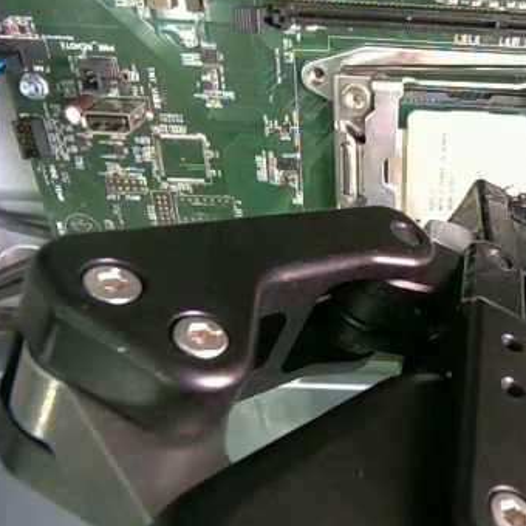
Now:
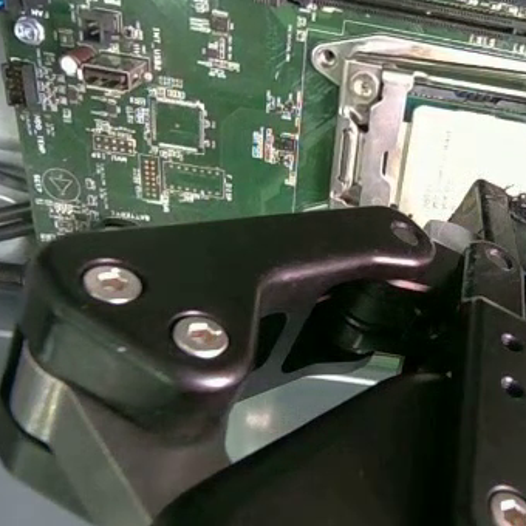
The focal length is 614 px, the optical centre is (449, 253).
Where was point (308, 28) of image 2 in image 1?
[295, 49]
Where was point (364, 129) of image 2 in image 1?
[361, 140]
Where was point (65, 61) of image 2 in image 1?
[69, 111]
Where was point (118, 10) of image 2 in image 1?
[112, 55]
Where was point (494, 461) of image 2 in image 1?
on the gripper
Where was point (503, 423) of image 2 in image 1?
on the gripper
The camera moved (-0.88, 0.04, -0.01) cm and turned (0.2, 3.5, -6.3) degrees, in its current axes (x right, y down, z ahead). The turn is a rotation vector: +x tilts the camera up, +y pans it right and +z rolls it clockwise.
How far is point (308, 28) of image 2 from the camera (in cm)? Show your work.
In image 1: (295, 49)
Lens distortion: small
Without the rotation = (295, 49) rotated by (-0.2, -3.5, 6.3) degrees = (279, 30)
Shift in x = 279 - 308 = -29 px
Pixels from centre = 279 - 449 = -170 px
Depth = (focal length * move right - pixels from centre * move ahead) / shift = (614 * (-0.88) - (-170) * (-0.01)) / (-29) = (-540.32 - 1.7) / (-29) = -542.02 / (-29) = 18.7 cm
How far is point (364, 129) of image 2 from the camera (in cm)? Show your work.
In image 1: (361, 140)
Lens distortion: small
Without the rotation = (361, 140) rotated by (-0.2, -3.5, 6.3) degrees = (335, 130)
Shift in x = 335 - 364 = -29 px
Pixels from centre = 335 - 449 = -114 px
Depth = (focal length * move right - pixels from centre * move ahead) / shift = (614 * (-0.88) - (-114) * (-0.01)) / (-29) = (-540.32 - 1.14) / (-29) = -541.46 / (-29) = 18.7 cm
